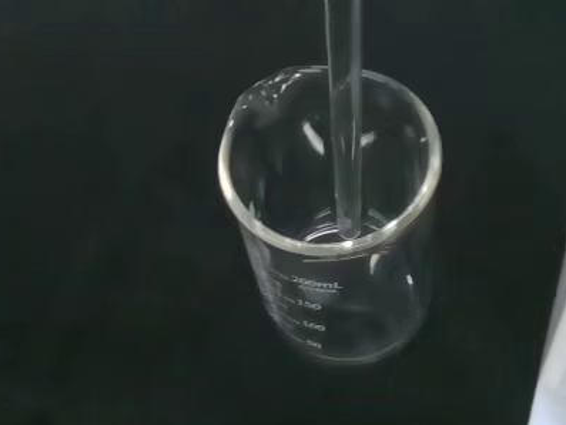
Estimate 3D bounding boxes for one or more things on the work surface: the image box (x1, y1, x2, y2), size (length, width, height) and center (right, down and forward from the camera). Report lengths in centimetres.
- clear glass beaker: [218, 67, 442, 364]; [6.7, 6.6, 10.0]; [1.9, 0.6, 31.2] cm

